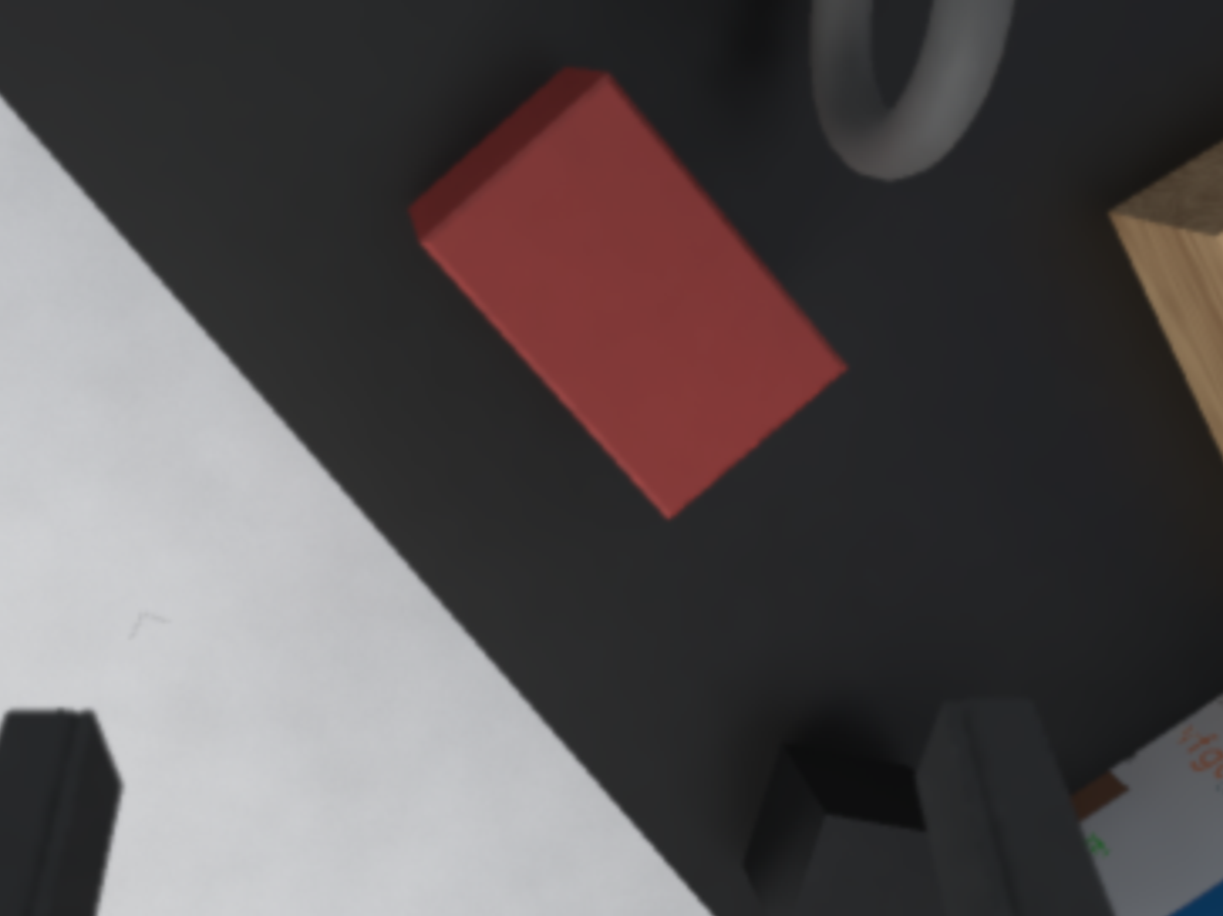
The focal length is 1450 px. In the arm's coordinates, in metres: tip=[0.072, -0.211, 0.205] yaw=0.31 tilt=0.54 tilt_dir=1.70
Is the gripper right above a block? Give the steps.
Block: at (624, 287)
Where the gripper would land: (433, 389)
Error right in the picture ≈ 0.027 m
Error up in the picture ≈ 0.026 m
Picture right, in the arm's axes = (cos(yaw), sin(yaw)) = (cos(0.31), sin(0.31)) = (0.952, 0.305)
Picture up, in the arm's axes = (-sin(yaw), cos(yaw)) = (-0.305, 0.952)
Move = error right × picture right + error up × picture up = 0.027 × (0.952, 0.305) + 0.026 × (-0.305, 0.952) = (0.018, 0.033) m
Target = tip + move = (0.072, -0.211) + (0.018, 0.033) = (0.090, -0.178) m
Length of the move = √(0.018² + 0.033²) = 0.038 m
Lined up (within 0.02 m)? 0.038 ≥ 0.02, so no
